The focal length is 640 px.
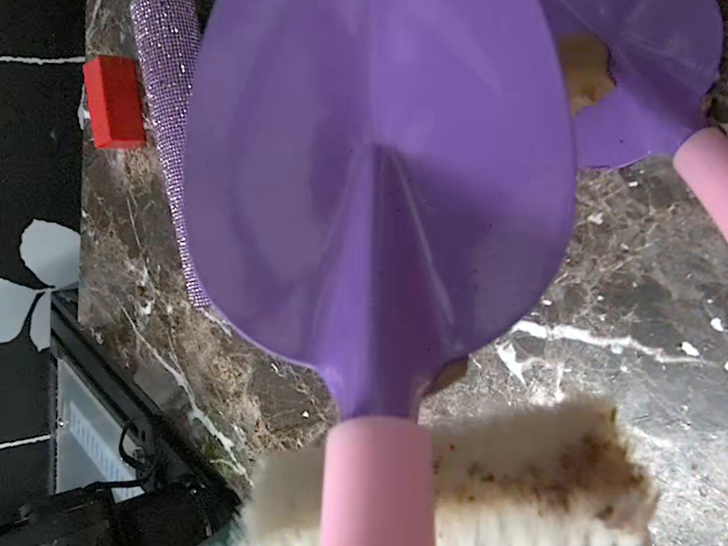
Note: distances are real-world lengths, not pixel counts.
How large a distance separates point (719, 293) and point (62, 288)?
0.641m

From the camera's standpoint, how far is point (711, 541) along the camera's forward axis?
0.789 ft

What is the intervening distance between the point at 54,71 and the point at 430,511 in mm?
631

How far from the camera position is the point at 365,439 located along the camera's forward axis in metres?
0.094

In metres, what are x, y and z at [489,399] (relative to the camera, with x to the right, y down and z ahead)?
(0.061, 0.059, 0.308)

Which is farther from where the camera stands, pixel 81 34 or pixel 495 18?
pixel 81 34

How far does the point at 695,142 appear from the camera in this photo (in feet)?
0.725

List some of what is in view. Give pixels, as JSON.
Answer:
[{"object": "purple-bladed trowel", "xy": [378, 135]}]

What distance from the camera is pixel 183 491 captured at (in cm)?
48.6

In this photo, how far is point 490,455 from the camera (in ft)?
0.399

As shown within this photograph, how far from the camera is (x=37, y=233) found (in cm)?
65.2

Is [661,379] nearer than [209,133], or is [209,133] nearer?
[209,133]

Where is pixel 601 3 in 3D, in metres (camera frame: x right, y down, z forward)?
(0.089, -0.092, 0.250)

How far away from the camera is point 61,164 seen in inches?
25.31

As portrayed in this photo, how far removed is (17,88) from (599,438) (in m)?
0.620

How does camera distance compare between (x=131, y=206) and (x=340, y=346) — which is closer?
(x=340, y=346)

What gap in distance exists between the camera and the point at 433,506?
93 mm

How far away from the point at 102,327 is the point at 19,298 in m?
0.119
